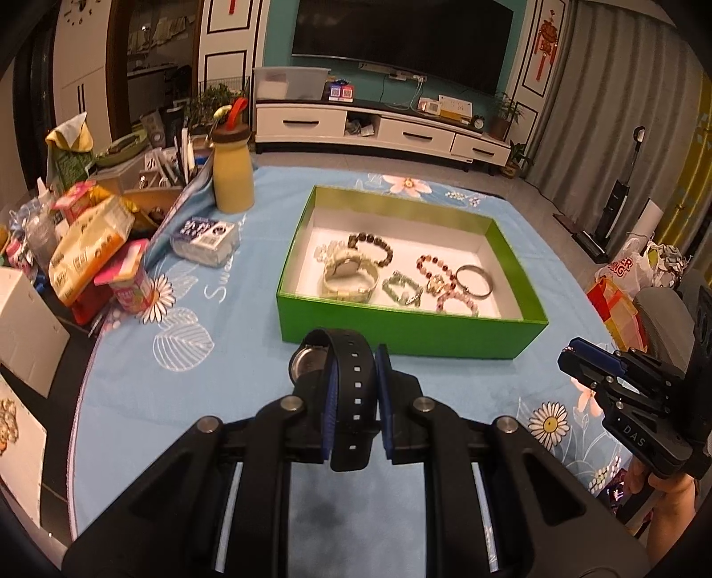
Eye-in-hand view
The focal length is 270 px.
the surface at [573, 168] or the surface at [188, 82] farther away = The surface at [188, 82].
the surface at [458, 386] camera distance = 0.26 m.
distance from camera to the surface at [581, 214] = 1.74 m.
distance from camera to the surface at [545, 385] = 0.26 m.
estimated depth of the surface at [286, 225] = 0.40 m.
